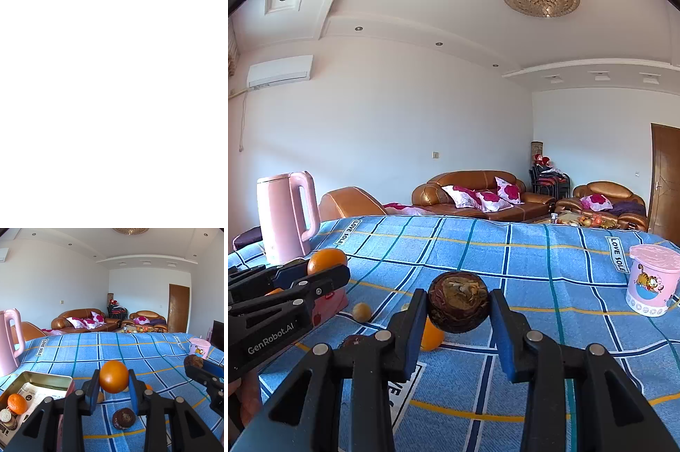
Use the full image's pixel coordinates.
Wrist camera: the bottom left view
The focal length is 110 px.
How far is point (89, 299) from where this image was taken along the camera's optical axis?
3383mm

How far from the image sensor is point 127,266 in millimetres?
3646

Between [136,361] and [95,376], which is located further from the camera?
[136,361]

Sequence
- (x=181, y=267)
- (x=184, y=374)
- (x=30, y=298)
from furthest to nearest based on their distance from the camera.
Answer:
(x=181, y=267), (x=30, y=298), (x=184, y=374)

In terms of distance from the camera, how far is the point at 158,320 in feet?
10.78

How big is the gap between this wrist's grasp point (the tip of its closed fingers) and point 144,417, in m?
0.11

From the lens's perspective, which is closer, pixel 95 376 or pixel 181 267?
pixel 95 376

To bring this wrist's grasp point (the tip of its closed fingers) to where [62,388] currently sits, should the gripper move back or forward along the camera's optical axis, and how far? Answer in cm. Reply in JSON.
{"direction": "forward", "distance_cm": 7.5}

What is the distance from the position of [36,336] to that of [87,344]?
2.793 feet

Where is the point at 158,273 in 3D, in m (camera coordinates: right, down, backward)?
(1.845, -2.727, -3.339)

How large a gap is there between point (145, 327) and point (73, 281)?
2.39 m

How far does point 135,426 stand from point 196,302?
4213 millimetres

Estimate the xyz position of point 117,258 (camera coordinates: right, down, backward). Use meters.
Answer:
(0.164, -2.939, -2.956)

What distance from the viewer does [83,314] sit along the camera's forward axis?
284.8 cm

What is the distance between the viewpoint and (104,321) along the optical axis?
3337 millimetres

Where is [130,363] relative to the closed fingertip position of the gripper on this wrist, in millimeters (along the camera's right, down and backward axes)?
(56, 32, -196)

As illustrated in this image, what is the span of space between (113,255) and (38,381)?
4.07 m

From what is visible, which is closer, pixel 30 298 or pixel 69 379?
pixel 69 379

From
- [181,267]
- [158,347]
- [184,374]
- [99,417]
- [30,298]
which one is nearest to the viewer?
[99,417]

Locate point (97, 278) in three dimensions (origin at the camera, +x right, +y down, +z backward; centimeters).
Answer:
(-55.4, -239.1, -354.8)

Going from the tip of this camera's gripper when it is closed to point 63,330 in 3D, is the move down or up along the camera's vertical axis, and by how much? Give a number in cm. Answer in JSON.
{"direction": "up", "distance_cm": 25.0}

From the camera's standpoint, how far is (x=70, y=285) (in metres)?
2.54

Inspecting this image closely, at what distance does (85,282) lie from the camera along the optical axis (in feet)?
10.01

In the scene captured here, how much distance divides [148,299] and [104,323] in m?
2.09

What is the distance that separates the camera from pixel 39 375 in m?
0.19

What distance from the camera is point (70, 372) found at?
271mm

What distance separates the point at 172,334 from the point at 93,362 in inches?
16.35
